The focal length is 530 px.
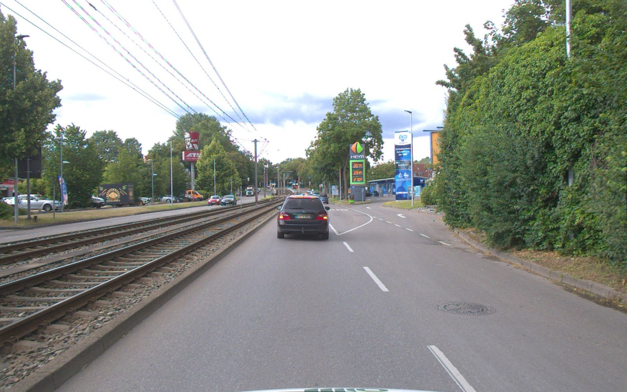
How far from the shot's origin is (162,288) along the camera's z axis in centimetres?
790

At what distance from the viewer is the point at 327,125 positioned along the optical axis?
2962 inches

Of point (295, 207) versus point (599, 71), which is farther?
point (295, 207)

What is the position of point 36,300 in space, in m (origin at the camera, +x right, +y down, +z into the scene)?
(-4.04, 1.46, 7.55)

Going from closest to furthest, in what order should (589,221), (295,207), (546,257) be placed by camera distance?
(589,221)
(546,257)
(295,207)

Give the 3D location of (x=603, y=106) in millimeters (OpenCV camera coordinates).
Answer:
(5423, -1574, 10038)

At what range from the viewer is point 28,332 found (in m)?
5.46

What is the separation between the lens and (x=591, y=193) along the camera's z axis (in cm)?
918

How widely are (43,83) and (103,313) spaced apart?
2885 cm

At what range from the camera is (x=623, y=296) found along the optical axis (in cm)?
766

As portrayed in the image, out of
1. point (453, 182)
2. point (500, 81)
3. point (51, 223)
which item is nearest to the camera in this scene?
point (500, 81)

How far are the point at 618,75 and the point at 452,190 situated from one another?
42.0 ft

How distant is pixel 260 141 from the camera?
6036 cm

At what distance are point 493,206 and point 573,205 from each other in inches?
114

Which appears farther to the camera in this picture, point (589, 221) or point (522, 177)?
point (522, 177)

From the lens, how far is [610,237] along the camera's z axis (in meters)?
8.13

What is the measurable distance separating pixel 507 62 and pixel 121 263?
10.8m

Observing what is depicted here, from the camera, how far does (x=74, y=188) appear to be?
52.0 m

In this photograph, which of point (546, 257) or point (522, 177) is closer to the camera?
point (546, 257)

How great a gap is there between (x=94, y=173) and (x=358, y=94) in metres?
36.6

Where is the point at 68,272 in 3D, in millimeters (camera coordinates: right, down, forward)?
(-4632, 1400, 9773)

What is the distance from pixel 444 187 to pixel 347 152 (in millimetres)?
54205

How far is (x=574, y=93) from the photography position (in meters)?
10.5
